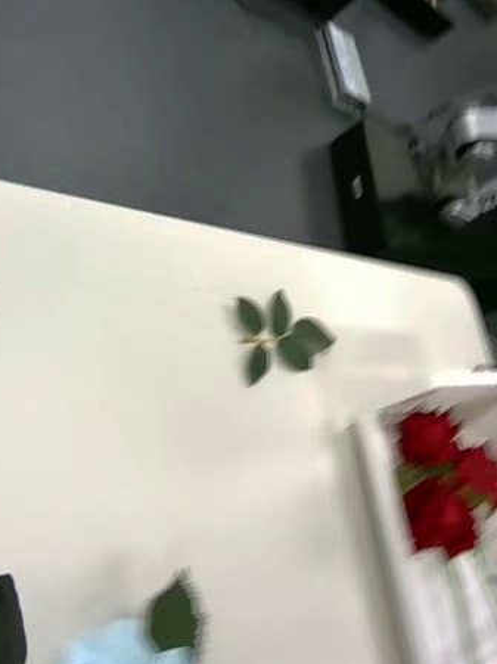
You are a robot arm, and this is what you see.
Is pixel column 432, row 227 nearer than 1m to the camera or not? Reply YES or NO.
NO.
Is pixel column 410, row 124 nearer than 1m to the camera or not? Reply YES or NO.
NO.
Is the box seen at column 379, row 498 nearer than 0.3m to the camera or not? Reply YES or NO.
NO.
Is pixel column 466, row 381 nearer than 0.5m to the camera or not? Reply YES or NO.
NO.
